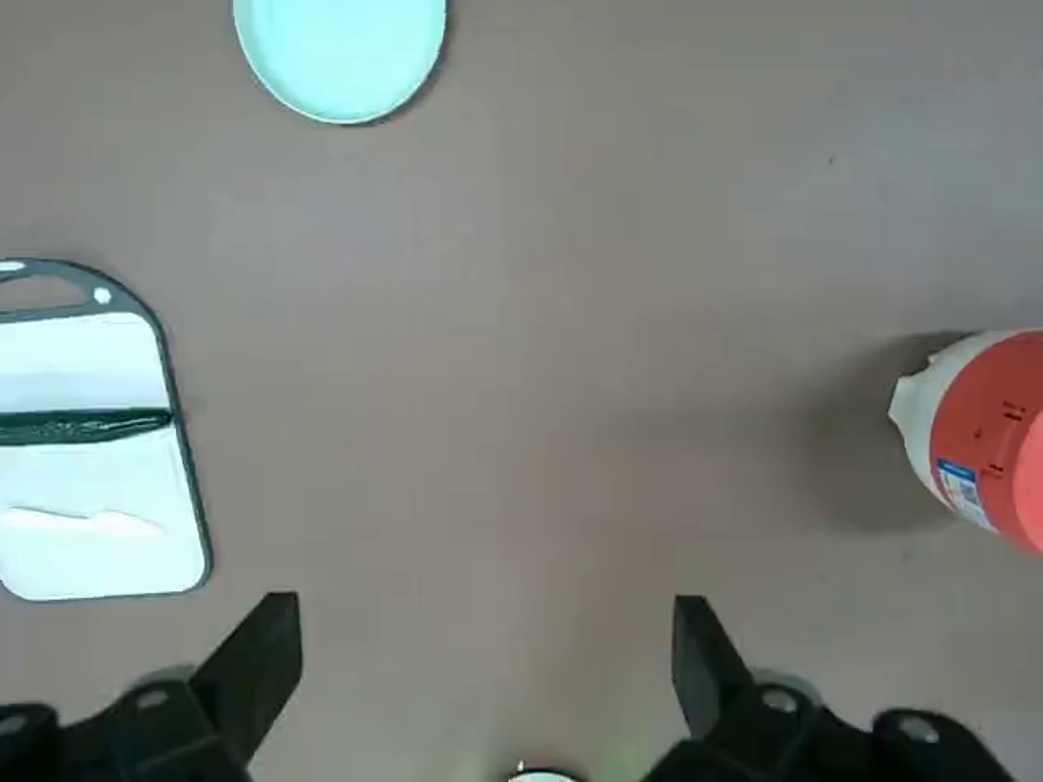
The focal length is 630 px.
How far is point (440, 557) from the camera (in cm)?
67.0
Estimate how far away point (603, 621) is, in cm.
67.5
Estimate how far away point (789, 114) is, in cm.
55.9
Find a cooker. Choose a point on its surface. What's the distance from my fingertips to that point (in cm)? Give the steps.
Where the fingertips would meet: pixel (490, 605), depth ≈ 15.6 cm
Cooker: pixel (988, 455), depth ≈ 45.9 cm
Forward = object depth − fingertip depth = 45.9 − 15.6 = 30.3 cm
Right of the fingertips ≈ 34.9 cm
Down from the fingertips ≈ -1.0 cm
Total distance = √(forward² + right² + down²) = √(30.3² + 34.9² + (-1.0)²) = 46.2 cm
